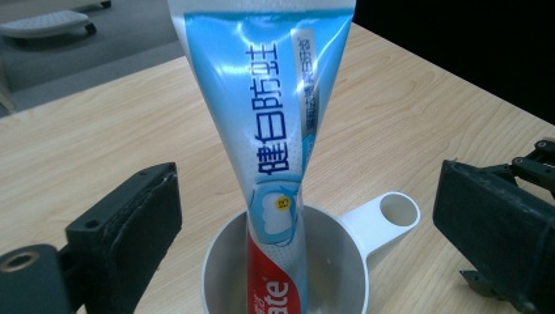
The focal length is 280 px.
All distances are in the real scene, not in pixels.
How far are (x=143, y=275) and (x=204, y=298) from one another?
0.06 metres

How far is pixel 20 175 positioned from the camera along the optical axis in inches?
10.79

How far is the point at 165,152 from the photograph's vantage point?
29.7 centimetres

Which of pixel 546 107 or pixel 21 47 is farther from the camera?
pixel 21 47

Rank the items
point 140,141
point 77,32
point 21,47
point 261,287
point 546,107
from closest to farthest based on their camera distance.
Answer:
point 261,287
point 140,141
point 546,107
point 21,47
point 77,32

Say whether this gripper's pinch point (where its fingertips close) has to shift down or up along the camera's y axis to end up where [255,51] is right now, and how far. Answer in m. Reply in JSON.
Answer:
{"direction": "up", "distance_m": 0.040}

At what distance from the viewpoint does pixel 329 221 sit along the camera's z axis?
0.481ft

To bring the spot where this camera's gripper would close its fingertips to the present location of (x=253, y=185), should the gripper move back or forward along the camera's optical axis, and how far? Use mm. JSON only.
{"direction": "back", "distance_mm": 17}

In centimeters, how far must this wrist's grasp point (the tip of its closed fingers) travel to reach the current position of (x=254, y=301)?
6.5

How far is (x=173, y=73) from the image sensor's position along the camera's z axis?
388mm

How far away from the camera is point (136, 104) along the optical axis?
0.35m

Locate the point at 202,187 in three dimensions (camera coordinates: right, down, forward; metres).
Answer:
(-0.070, 0.030, 0.270)

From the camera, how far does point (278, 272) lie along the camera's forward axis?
11.4 cm

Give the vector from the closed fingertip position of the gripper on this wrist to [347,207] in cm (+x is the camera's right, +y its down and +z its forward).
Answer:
(5.5, 4.0, 14.7)

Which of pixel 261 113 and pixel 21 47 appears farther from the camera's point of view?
pixel 21 47

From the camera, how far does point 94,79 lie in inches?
53.72

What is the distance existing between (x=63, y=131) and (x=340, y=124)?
31.4cm

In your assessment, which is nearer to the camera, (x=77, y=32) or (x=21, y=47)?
(x=21, y=47)

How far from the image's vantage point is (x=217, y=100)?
3.61 inches

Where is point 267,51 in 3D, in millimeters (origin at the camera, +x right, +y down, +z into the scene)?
(-3, -33, 90)

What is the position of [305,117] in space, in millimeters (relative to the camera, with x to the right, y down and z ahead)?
(10, -13, 94)

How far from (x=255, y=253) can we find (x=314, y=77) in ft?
0.23

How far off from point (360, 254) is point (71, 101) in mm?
381

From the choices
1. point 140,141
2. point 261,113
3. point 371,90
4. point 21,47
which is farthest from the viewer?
point 21,47

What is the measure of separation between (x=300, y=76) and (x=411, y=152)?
10.06 inches

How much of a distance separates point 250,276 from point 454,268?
7.43 inches

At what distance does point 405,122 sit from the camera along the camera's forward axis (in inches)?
13.23
